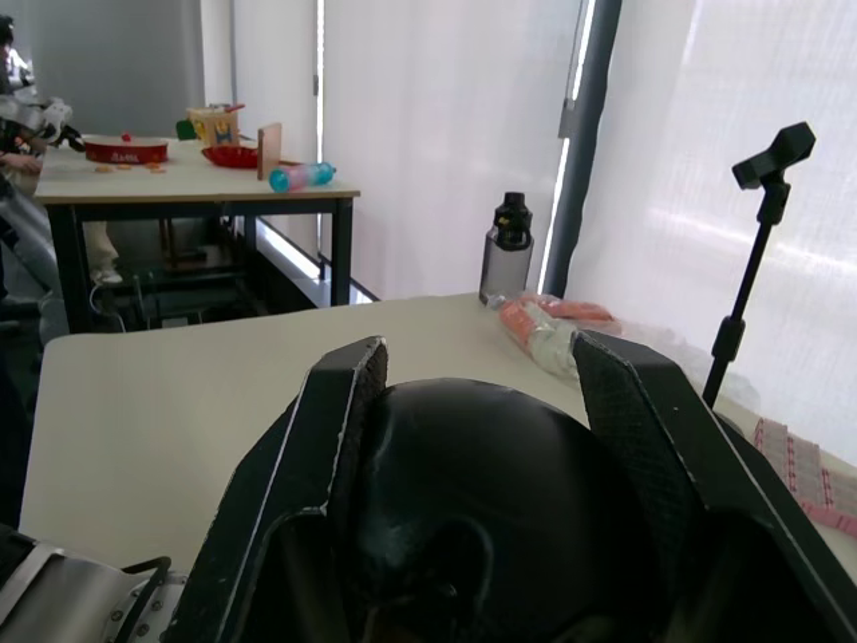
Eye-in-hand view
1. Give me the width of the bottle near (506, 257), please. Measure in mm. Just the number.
83
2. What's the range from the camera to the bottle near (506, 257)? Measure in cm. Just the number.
93.9
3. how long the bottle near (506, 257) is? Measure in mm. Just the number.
183
